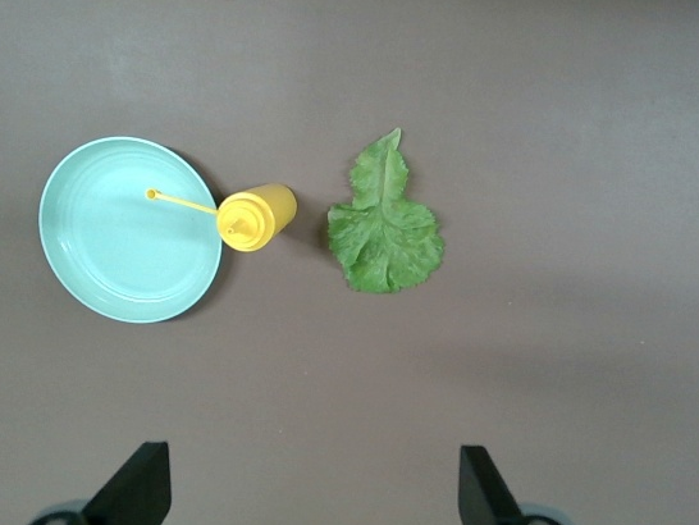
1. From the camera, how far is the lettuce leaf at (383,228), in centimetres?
52.4 centimetres
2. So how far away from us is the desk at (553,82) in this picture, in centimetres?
49.2 centimetres
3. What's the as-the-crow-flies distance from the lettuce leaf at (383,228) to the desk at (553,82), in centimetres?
22.2 centimetres
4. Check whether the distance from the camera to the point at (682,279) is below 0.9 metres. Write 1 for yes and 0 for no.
1
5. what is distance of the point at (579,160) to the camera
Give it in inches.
19.9 inches
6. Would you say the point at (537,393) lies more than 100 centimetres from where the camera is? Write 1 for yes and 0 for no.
0
